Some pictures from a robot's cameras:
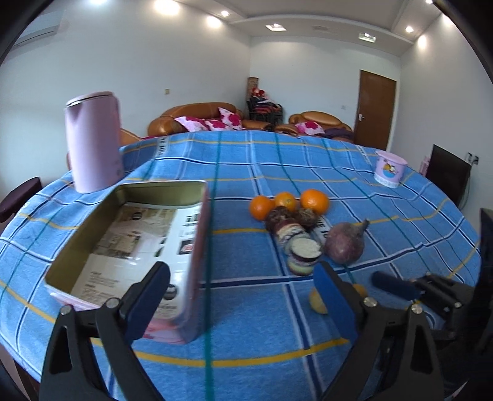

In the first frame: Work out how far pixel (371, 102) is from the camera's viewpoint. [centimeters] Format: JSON {"answer_cm": 282.2}
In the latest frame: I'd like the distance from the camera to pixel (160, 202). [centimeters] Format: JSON {"answer_cm": 27.5}
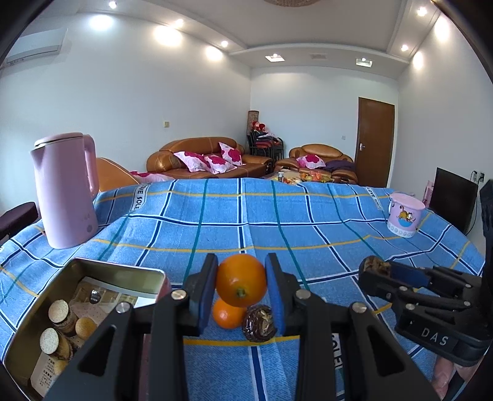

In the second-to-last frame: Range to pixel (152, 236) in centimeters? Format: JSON {"answer_cm": 22.1}
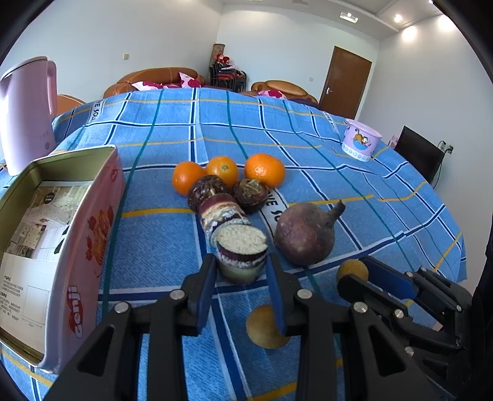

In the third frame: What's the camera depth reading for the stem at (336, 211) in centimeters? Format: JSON {"answer_cm": 12.6}
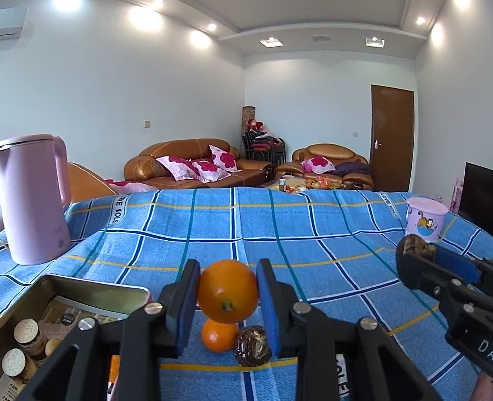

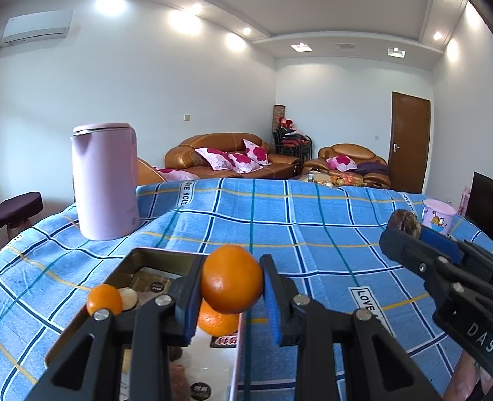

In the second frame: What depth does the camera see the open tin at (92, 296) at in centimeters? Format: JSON {"answer_cm": 16.5}
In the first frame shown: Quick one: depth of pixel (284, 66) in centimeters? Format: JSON {"answer_cm": 328.6}
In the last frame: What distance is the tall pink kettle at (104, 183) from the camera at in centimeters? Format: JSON {"answer_cm": 30.0}
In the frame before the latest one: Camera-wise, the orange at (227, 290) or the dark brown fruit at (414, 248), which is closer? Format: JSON {"answer": "orange"}
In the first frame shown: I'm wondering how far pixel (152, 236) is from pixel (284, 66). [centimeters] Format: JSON {"answer_cm": 466.4}
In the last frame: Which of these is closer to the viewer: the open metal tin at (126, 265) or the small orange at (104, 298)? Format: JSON {"answer": "small orange"}
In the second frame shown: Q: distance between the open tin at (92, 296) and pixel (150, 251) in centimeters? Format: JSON {"answer_cm": 12.4}
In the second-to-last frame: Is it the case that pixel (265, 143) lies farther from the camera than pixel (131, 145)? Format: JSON {"answer": true}
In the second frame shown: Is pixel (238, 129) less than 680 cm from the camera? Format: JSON {"answer": true}
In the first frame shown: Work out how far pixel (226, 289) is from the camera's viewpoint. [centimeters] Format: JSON {"answer_cm": 16.8}
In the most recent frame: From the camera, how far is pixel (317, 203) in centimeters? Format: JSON {"answer_cm": 45.8}
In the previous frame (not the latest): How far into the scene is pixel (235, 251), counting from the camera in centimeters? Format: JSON {"answer_cm": 34.2}
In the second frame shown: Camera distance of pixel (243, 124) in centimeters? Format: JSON {"answer_cm": 410.6}
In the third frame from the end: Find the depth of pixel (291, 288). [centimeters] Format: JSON {"answer_cm": 8.2}
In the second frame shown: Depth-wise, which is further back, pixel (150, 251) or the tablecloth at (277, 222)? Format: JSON {"answer": "tablecloth at (277, 222)"}
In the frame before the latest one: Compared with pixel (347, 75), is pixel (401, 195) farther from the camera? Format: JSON {"answer": false}
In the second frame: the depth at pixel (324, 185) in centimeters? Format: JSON {"answer_cm": 45.2}
